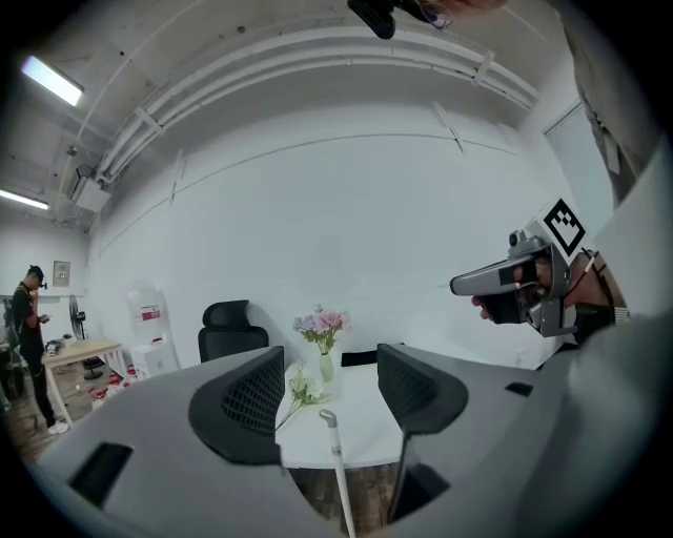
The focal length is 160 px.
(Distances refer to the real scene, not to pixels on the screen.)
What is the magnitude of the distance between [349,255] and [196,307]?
114.4cm

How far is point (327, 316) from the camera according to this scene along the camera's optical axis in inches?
22.83

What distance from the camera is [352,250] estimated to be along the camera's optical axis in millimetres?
873

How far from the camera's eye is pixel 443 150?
88.5 centimetres

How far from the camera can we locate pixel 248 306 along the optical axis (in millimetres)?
893

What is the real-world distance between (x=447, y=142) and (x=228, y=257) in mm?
1835

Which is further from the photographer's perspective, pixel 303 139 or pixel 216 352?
pixel 303 139

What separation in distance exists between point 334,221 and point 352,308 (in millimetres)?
505

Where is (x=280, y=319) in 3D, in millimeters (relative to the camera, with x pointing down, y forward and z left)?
(299, 875, 316)

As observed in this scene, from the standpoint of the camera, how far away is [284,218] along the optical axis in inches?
36.04

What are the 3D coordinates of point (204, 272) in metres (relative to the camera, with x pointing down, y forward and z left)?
(0.027, 0.933, 0.912)

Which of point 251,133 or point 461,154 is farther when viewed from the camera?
point 251,133

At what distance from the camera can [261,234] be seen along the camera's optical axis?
0.919 m

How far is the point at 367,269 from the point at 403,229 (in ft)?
1.044

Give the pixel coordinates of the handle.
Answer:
(339, 463)

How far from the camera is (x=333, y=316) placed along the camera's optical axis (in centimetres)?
57.8

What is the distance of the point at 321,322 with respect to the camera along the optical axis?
0.575 meters
